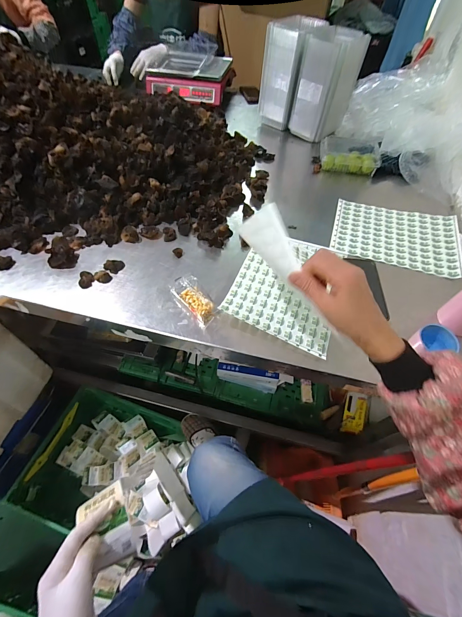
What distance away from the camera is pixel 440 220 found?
2.315 ft

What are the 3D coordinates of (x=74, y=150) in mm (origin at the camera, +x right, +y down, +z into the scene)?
(-368, -370, 656)

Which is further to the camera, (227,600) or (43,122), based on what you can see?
(43,122)

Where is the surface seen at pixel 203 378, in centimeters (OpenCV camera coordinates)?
(-10.5, 26.4, 105.7)

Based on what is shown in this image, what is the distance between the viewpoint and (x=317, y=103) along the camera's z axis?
875mm

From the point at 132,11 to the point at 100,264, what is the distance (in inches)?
54.11

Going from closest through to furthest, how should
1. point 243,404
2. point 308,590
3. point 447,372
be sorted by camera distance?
1. point 447,372
2. point 308,590
3. point 243,404

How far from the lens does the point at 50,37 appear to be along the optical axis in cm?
136.4

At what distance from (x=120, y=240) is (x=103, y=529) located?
1.745ft

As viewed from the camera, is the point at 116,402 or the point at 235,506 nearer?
the point at 235,506

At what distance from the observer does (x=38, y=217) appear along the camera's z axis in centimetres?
64.3

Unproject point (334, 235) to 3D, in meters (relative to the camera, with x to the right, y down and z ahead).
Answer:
(0.252, -0.176, 0.679)

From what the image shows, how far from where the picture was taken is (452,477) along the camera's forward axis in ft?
0.971

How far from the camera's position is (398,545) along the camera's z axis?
68.0cm

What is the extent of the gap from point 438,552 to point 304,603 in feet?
1.311

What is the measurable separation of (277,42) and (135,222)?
710mm

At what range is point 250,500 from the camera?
1.480 ft

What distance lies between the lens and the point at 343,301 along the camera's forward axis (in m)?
0.313

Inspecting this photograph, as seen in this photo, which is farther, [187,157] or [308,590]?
[187,157]

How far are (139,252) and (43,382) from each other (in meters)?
0.648

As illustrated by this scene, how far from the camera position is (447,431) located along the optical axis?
0.949 feet

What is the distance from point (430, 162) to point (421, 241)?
0.342 m

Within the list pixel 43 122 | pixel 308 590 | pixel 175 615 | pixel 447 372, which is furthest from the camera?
pixel 43 122
